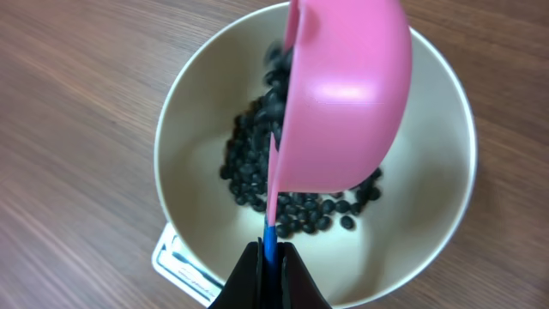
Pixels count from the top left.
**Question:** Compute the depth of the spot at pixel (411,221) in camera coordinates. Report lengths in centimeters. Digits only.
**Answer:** 15.5

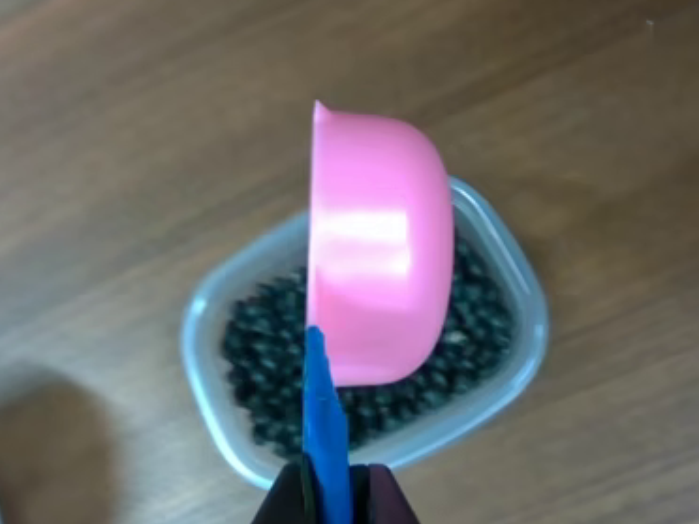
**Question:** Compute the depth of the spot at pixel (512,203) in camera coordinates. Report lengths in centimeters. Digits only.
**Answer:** 34.7

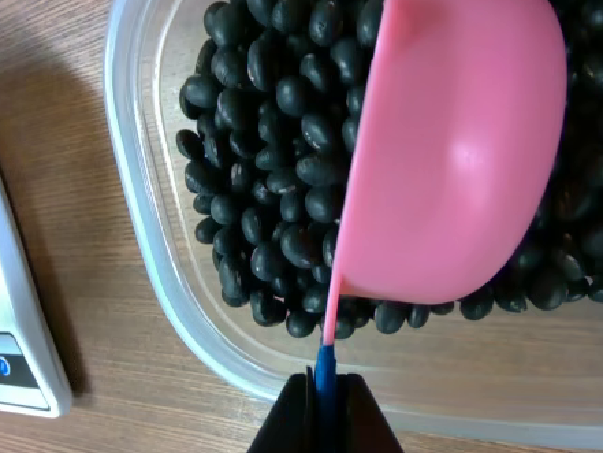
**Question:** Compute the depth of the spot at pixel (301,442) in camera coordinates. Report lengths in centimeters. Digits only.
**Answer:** 6.5

